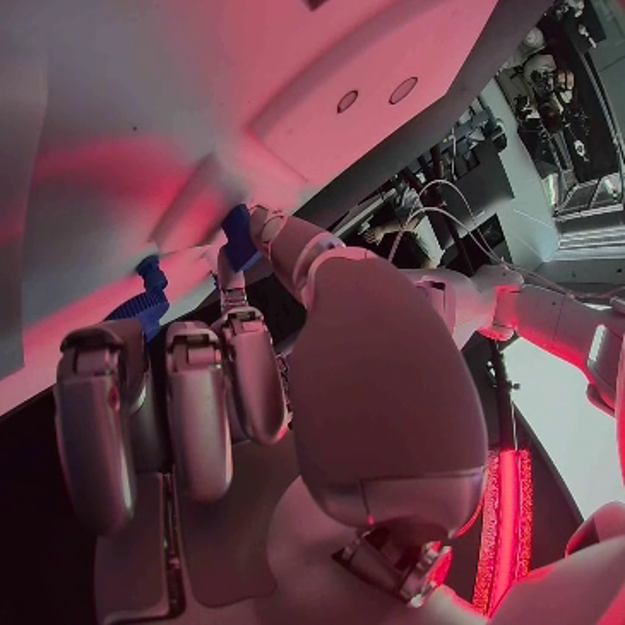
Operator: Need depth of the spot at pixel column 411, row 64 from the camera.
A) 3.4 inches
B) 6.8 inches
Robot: A) 3.4 inches
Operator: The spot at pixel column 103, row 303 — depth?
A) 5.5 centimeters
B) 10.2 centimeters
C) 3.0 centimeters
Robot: B) 10.2 centimeters
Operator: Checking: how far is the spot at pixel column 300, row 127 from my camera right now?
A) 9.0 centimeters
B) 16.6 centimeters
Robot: A) 9.0 centimeters
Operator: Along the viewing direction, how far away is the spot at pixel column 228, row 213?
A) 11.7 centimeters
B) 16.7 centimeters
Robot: A) 11.7 centimeters
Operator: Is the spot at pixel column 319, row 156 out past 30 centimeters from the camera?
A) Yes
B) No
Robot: B) No
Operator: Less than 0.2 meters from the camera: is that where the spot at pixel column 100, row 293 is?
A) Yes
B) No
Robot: A) Yes
